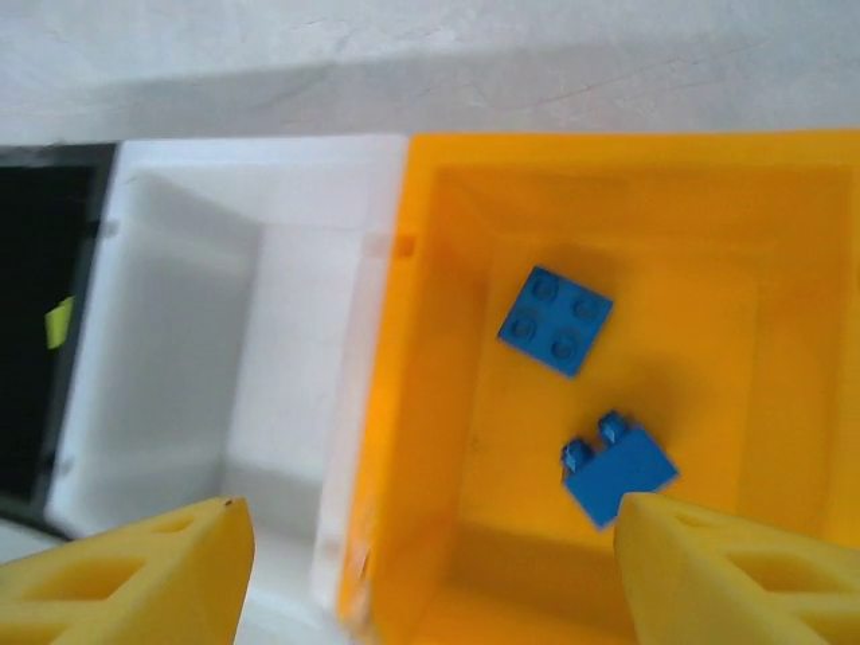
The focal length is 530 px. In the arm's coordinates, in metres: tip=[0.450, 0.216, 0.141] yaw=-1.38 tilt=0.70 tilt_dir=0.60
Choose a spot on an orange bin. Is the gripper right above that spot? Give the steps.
Orange bin: pixel (403, 403)
Where the gripper would land: (532, 463)
Gap right in the image ~ -0.024 m
Gap up in the image ~ 0.022 m
Image right, in the arm's axes = (cos(yaw), sin(yaw)) = (cos(-1.38), sin(-1.38)) = (0.190, -0.982)
Image up, in the arm's axes = (-sin(yaw), cos(yaw)) = (0.982, 0.190)
Move = gap right * image right + gap up * image up = -0.024 * (0.190, -0.982) + 0.022 * (0.982, 0.190) = (0.017, 0.028) m
Goal = tip + move = (0.450, 0.216) + (0.017, 0.028) = (0.467, 0.244) m
Distance to move = sqrt(0.017**2 + 0.028**2) = 0.033 m
Lined up (within 0.02 m)? 0.033 >= 0.02, so no
